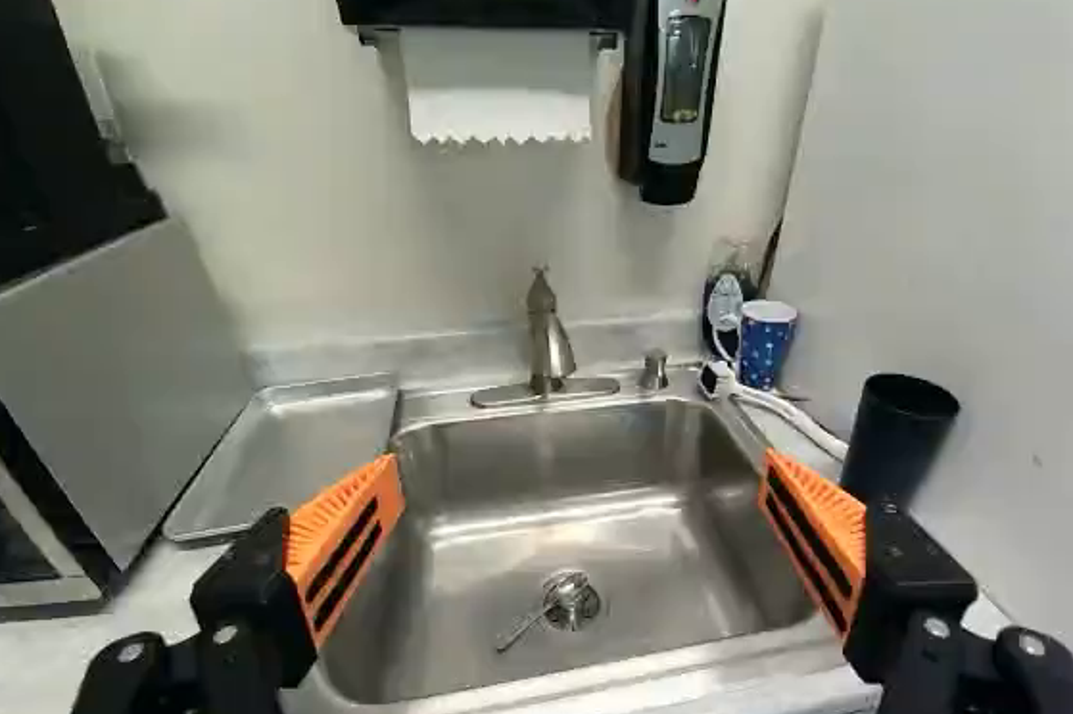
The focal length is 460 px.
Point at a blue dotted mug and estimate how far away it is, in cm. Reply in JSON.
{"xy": [764, 325], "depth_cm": 73.5}
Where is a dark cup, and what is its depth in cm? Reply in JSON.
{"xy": [906, 415], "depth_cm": 47.1}
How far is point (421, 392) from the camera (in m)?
0.815
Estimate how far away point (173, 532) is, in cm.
51.6
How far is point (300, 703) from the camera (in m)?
0.390
